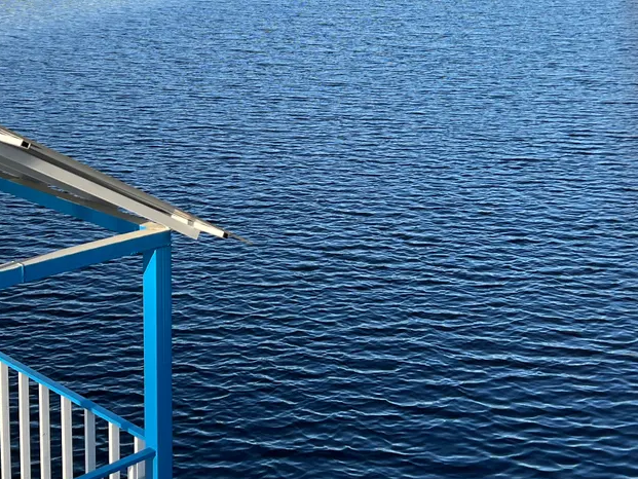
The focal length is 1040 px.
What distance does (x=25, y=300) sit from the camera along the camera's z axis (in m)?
14.6

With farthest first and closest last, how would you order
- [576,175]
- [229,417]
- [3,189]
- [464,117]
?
[464,117] > [576,175] > [229,417] > [3,189]

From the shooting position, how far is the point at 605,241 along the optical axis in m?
17.5

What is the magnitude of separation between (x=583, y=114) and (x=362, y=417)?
16776 millimetres

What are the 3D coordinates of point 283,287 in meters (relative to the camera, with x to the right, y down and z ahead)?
(-0.54, 0.69, 15.42)

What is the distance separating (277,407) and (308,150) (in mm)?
11499

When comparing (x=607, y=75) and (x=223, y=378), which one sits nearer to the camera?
(x=223, y=378)

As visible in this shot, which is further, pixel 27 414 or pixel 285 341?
pixel 285 341

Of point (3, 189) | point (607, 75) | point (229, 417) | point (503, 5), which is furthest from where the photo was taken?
point (503, 5)

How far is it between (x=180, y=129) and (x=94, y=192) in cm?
1860

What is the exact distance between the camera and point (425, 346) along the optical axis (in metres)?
13.7

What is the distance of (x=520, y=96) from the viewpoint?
2891cm

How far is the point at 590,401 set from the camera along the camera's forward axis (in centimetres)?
1245

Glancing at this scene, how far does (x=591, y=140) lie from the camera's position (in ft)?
79.1

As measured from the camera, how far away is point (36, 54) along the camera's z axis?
3361 centimetres

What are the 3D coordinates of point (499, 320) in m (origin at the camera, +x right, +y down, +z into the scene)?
(2.42, 1.06, 14.46)

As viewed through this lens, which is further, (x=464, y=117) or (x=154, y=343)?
(x=464, y=117)

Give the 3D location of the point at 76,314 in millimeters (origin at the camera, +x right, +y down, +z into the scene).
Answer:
(-3347, 1022, 14254)

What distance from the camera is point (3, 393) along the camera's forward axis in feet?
22.5

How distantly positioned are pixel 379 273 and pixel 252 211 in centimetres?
347

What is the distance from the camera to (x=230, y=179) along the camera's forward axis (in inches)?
803

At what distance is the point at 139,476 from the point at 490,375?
286 inches

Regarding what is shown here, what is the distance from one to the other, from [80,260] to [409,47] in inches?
1281
